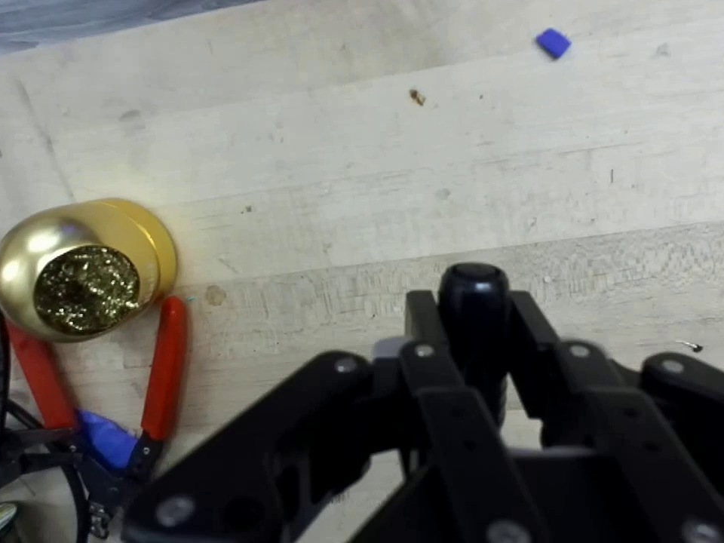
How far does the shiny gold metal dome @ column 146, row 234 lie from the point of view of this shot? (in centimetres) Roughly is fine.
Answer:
In camera coordinates, the shiny gold metal dome @ column 146, row 234 has a depth of 29 cm.
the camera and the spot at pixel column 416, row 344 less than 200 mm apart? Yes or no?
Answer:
yes
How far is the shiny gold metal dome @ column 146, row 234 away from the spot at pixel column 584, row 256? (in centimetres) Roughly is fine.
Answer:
A straight line from the shiny gold metal dome @ column 146, row 234 to the spot at pixel column 584, row 256 would be 22 cm long.
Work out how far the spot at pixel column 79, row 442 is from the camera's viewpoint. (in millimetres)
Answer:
Looking through the camera, the spot at pixel column 79, row 442 is about 336 mm away.
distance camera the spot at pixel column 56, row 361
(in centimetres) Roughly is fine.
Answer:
Relative to the camera, the spot at pixel column 56, row 361 sits at a depth of 34 cm.
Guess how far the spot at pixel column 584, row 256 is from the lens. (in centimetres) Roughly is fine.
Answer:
The spot at pixel column 584, row 256 has a depth from the camera of 28 cm.
